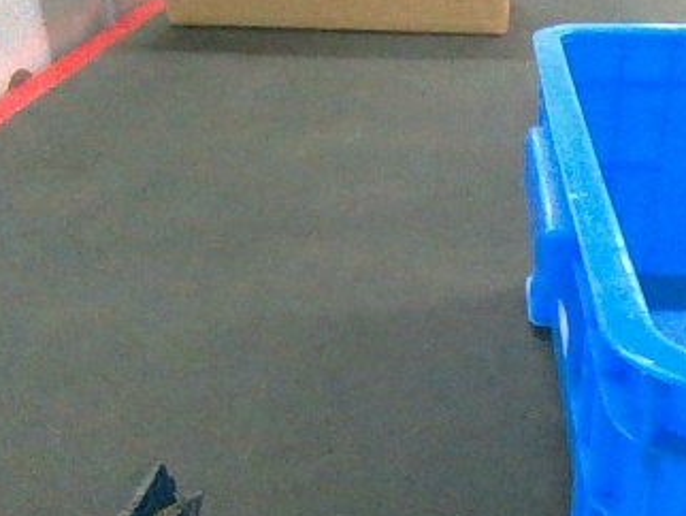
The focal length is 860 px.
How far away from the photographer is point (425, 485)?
0.405 meters

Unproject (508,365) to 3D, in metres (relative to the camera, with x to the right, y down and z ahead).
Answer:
(0.095, 0.062, 0.487)

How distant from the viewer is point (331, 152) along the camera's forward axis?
2.647ft

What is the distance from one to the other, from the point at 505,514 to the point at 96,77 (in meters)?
0.803

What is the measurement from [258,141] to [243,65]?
0.257 metres

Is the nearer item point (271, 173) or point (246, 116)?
point (271, 173)

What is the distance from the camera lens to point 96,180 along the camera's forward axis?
0.765 m

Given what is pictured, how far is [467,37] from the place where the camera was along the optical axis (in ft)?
3.719

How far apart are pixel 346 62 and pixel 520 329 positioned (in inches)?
23.73

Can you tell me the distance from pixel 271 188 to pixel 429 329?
0.849ft

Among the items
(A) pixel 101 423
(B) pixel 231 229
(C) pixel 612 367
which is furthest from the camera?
(B) pixel 231 229

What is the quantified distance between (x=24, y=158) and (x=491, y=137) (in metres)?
0.420

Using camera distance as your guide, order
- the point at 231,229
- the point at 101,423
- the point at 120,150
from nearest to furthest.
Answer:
the point at 101,423 → the point at 231,229 → the point at 120,150

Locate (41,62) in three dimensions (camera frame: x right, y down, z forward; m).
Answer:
(-0.343, -0.225, 1.076)

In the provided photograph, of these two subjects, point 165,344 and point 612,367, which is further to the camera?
point 165,344

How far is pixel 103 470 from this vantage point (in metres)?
0.436

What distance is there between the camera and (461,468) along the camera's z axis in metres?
0.413

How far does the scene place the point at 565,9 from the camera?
1265mm

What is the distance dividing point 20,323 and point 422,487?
0.296 metres

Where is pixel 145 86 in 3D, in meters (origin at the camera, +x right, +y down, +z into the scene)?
(-0.210, -0.186, 0.993)

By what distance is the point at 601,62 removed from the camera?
47.8 centimetres

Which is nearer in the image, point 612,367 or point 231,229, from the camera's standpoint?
point 612,367

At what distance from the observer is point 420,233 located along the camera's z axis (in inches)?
25.50
